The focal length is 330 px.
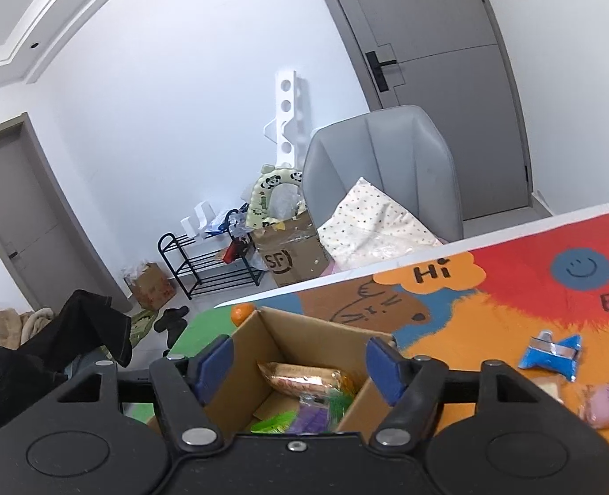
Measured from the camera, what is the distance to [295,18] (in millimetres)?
1525

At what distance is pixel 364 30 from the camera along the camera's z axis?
149.5cm

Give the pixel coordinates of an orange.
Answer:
[243,314]

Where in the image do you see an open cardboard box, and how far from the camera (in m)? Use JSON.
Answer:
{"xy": [310, 334], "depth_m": 0.305}

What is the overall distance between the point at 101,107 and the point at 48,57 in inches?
31.93

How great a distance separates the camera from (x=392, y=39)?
1492 mm

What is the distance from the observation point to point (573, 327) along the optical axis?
264mm

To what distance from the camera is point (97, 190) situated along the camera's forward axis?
2.317 metres

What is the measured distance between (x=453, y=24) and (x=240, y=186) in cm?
164.6

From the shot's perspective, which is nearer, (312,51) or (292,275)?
(312,51)

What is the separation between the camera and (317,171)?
40.50 inches

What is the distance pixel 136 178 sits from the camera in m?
2.206

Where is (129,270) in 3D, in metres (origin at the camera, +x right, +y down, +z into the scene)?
(-1.513, 0.182, 2.580)

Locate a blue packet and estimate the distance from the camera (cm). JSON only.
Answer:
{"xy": [551, 354], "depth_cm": 23.0}

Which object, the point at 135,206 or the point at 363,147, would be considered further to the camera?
the point at 135,206

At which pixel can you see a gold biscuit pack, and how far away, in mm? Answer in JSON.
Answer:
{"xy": [304, 376], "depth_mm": 305}

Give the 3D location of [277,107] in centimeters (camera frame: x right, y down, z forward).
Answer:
(-14.5, -78.7, 174.6)

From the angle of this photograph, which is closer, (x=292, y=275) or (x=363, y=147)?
(x=363, y=147)

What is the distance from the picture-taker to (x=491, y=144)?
1657 mm

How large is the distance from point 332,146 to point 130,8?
187.7 cm

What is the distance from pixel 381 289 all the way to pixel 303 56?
1.625 metres
